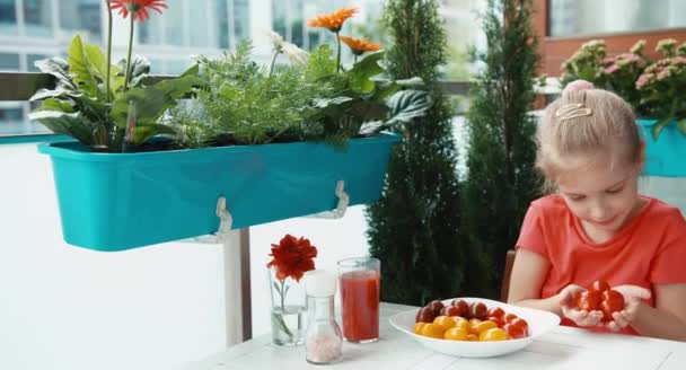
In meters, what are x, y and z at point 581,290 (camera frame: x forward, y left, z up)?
(1.37, -0.45, -0.20)

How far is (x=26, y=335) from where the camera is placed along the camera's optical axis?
141 cm

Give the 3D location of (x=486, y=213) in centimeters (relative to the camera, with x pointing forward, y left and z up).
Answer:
(221, -44, -9)

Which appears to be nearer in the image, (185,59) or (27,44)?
(27,44)

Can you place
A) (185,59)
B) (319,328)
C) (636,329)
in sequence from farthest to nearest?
(185,59) → (636,329) → (319,328)

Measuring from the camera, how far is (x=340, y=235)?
209 cm

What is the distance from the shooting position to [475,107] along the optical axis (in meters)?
2.28

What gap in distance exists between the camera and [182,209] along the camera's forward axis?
4.08ft

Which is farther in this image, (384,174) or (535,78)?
(535,78)

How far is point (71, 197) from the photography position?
1156 mm

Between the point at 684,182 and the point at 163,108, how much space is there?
190cm

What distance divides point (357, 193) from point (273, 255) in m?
0.35

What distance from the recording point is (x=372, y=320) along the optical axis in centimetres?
135

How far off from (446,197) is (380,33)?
511mm

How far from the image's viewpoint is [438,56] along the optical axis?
198cm

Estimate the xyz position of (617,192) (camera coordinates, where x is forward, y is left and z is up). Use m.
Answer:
(1.47, -0.56, -0.01)

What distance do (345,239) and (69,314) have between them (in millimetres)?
848

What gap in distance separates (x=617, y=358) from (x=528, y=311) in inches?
8.1

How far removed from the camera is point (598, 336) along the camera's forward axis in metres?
1.35

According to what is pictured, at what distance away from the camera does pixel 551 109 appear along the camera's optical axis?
1.58 meters

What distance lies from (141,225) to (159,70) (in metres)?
0.61

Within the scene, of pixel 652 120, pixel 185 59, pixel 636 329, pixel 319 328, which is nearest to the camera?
pixel 319 328
